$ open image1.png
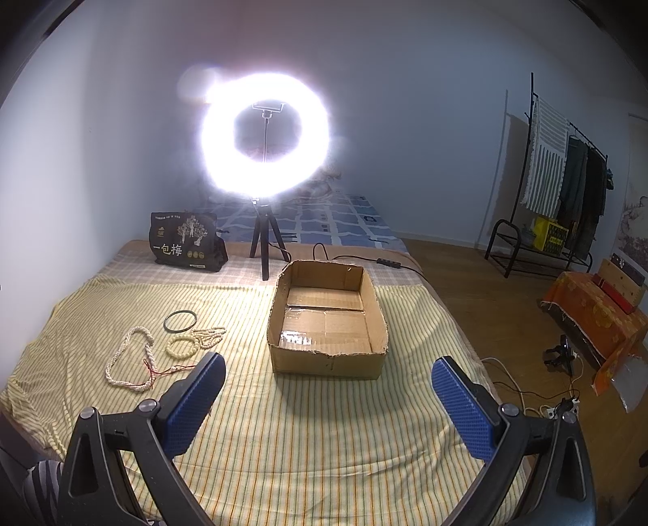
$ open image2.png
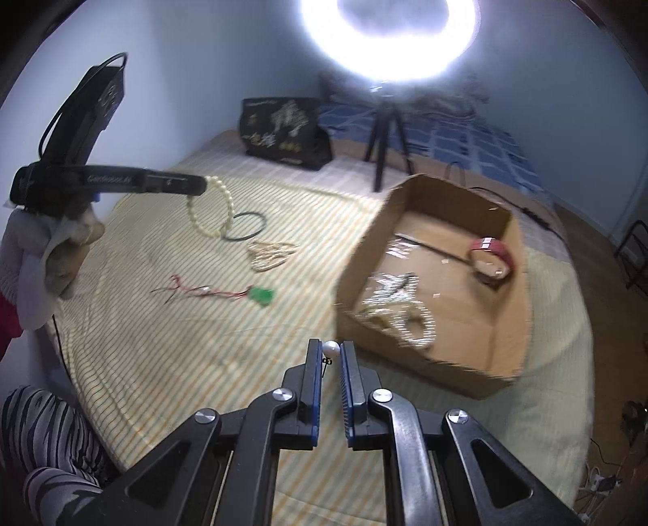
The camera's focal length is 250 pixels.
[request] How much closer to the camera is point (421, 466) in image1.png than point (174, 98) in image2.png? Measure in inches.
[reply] 8.0 inches
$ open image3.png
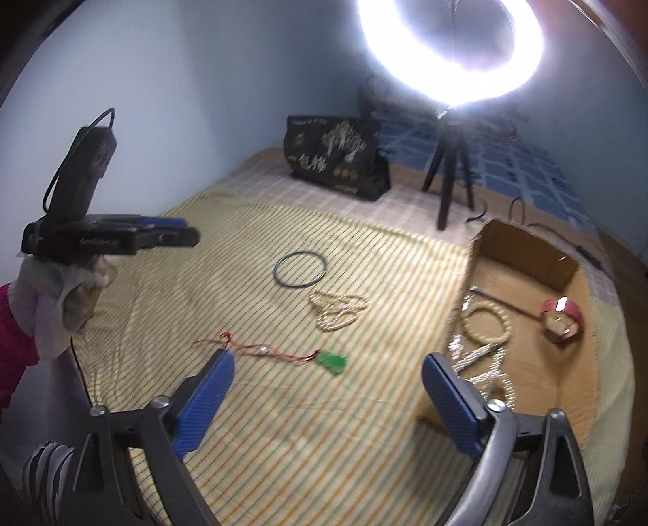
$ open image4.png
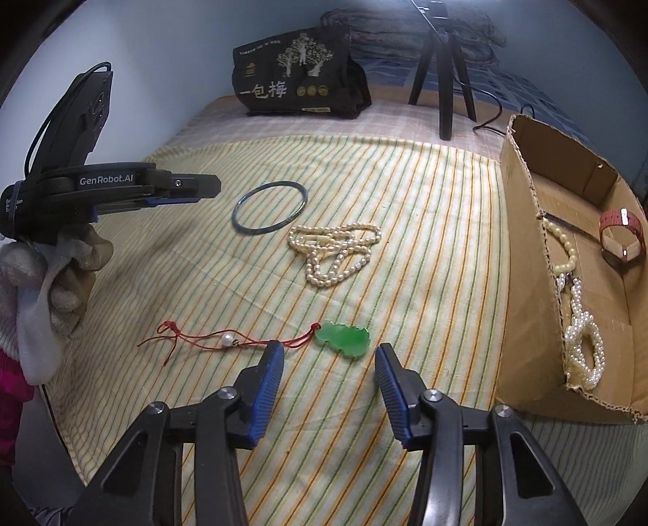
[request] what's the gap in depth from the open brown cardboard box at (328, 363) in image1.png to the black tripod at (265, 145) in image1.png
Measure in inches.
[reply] around 6.2 inches
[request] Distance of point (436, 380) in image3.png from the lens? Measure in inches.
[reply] around 3.5 inches
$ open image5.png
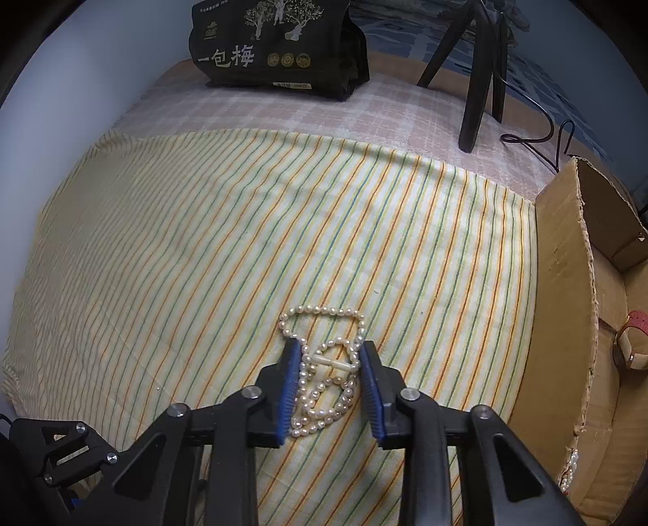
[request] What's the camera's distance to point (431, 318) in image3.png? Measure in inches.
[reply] around 10.1 inches
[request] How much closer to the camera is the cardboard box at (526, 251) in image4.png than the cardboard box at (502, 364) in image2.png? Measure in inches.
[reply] 2.9 inches
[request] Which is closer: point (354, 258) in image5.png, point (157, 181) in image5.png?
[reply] point (354, 258) in image5.png
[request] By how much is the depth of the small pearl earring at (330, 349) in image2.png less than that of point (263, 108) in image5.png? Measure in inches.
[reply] 3.1 inches
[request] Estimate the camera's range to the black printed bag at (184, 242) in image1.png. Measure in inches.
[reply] around 22.4 inches
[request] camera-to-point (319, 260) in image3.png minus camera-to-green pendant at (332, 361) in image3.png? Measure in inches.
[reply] around 4.0 inches
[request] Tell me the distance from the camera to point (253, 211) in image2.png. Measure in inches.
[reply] around 14.7 inches
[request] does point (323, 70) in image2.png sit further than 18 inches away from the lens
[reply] yes
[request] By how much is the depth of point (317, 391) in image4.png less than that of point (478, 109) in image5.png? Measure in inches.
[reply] 1.0 inches
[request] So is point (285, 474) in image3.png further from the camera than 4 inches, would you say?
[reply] yes
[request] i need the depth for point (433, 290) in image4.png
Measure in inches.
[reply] around 5.7 inches
